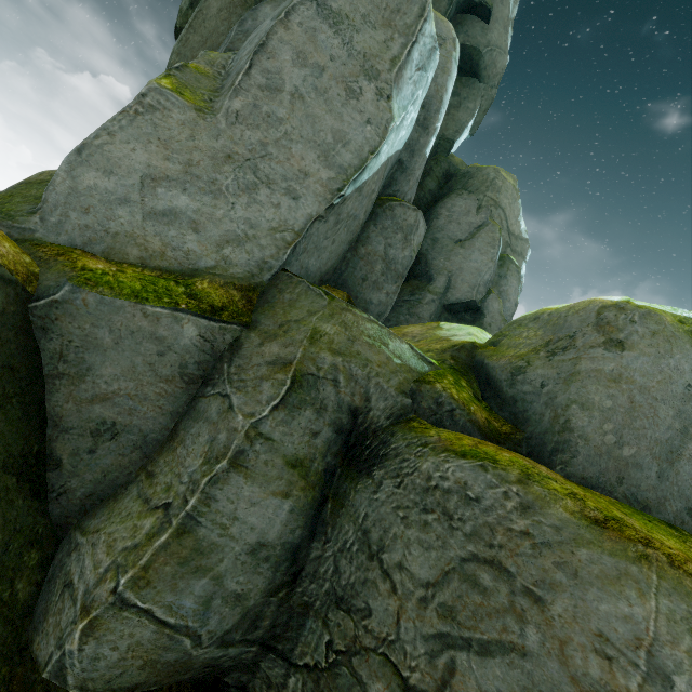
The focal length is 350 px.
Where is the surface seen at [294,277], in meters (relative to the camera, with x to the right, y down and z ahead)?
(-0.82, -1.10, 5.53)

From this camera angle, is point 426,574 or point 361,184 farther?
point 361,184

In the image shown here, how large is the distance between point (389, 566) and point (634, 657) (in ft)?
6.50

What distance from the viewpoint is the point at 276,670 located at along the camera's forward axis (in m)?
3.69

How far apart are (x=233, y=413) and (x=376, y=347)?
6.64ft

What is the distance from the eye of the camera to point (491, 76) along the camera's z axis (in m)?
12.7

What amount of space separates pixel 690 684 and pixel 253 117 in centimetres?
797

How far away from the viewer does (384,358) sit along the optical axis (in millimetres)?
4660

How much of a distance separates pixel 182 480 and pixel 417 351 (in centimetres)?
341

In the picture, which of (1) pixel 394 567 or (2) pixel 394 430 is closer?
(1) pixel 394 567

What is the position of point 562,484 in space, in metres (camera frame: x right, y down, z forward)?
(2.10, 1.34, 3.35)

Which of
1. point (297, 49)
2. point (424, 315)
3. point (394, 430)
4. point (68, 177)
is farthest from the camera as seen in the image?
point (424, 315)

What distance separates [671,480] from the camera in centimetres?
383

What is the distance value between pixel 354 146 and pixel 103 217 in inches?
170

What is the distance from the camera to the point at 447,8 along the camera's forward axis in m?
10.8

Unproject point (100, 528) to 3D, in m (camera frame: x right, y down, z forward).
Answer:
(-2.55, 1.89, 3.59)

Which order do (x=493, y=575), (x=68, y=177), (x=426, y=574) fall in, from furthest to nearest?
1. (x=68, y=177)
2. (x=426, y=574)
3. (x=493, y=575)

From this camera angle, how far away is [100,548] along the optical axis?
3369 millimetres

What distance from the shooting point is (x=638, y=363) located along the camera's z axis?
161 inches

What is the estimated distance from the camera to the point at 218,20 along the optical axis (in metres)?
8.77

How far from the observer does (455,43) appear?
9.77m

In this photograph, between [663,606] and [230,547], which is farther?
[230,547]

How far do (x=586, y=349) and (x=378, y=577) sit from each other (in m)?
3.67
